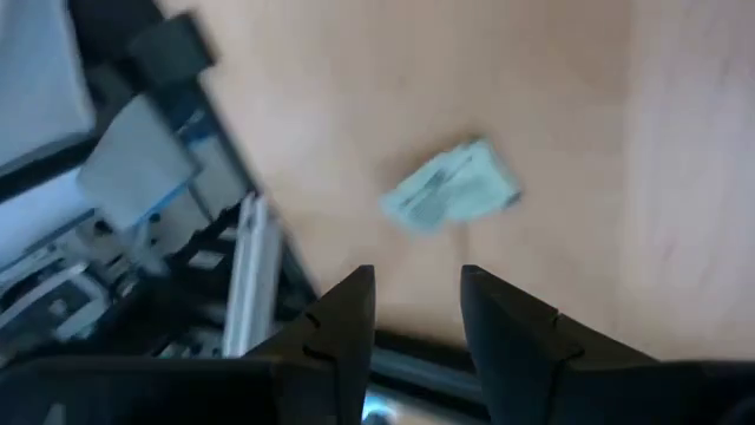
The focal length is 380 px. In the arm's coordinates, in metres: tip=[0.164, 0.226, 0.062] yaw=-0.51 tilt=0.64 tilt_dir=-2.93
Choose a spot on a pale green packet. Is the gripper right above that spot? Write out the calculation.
Pale green packet: pixel (454, 188)
Where the gripper would land: (489, 158)
Error right in the image ~ -0.012 m
Error up in the image ~ -0.022 m
Image right, in the arm's axes = (cos(yaw), sin(yaw)) = (cos(-0.51), sin(-0.51)) = (0.873, -0.488)
Image up, in the arm's axes = (-sin(yaw), cos(yaw)) = (0.488, 0.873)
Move = error right * image right + error up * image up = -0.012 * (0.873, -0.488) + (-0.022) * (0.488, 0.873) = (-0.021, -0.013) m
New position = tip + move = (0.164, 0.226) + (-0.021, -0.013) = (0.143, 0.213) m
Length of the move = sqrt((-0.021)**2 + (-0.013)**2) = 0.025 m
Lined up (within 0.02 m)? 0.025 >= 0.02, so no
